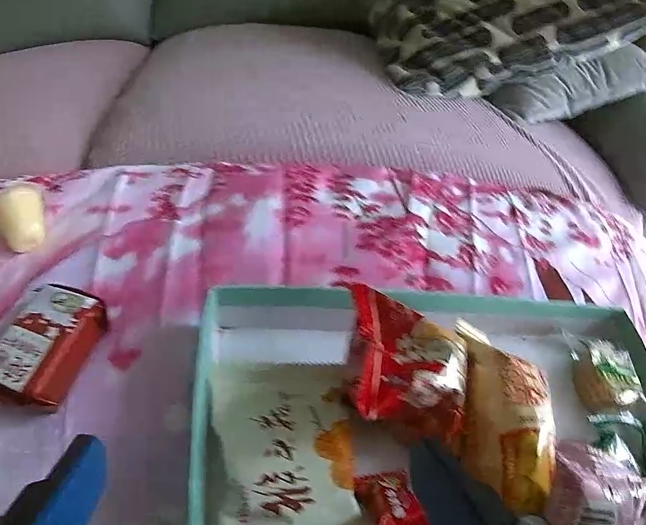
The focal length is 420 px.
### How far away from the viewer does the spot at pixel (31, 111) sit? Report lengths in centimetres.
41.0 centimeters

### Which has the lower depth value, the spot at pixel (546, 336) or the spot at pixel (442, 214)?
the spot at pixel (546, 336)

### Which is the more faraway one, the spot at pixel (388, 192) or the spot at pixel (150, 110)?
the spot at pixel (150, 110)

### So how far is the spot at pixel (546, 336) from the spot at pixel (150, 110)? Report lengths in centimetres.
42.7 centimeters

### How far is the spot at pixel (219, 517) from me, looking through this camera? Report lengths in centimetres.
13.1 centimeters

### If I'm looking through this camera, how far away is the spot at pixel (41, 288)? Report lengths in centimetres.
18.5 centimeters

